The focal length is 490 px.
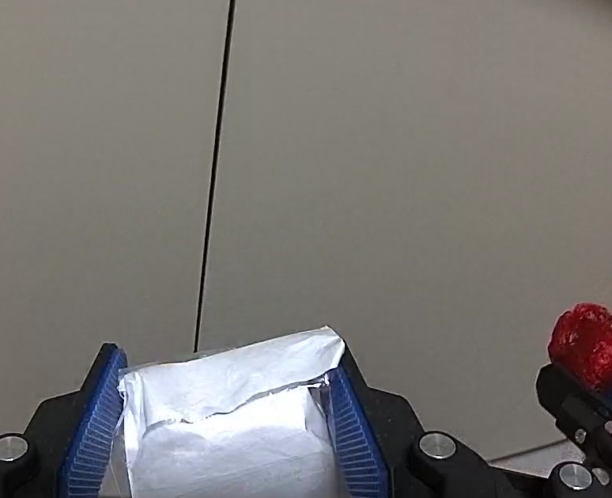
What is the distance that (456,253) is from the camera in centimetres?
33.0

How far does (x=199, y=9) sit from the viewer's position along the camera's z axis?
7.41 inches

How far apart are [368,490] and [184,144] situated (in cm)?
19.5

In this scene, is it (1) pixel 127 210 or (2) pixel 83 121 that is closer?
(2) pixel 83 121

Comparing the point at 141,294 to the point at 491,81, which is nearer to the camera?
the point at 491,81

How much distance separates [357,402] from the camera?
3.72 inches

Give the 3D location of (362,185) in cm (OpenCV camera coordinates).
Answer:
(3.3, -3.5, 27.4)

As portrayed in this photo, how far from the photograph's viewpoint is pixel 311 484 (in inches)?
4.16

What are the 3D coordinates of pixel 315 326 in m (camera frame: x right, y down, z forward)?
(0.007, 0.057, 0.356)

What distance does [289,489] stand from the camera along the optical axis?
104mm

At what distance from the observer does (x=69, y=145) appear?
217 millimetres

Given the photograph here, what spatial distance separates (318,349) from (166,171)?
156 mm

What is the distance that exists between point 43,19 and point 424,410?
49.2 centimetres

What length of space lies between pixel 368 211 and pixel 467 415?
371 millimetres

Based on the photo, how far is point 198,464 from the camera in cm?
10.4

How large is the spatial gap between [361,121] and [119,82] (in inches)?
4.81

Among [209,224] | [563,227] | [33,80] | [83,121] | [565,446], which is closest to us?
[33,80]

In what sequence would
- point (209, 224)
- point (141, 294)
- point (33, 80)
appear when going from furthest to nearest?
point (141, 294), point (209, 224), point (33, 80)

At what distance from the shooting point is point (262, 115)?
0.761 ft

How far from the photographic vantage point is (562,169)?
0.970 ft

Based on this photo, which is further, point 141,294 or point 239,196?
point 141,294

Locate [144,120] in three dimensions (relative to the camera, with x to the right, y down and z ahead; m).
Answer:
(-0.077, -0.062, 0.219)

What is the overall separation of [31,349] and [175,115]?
0.730ft
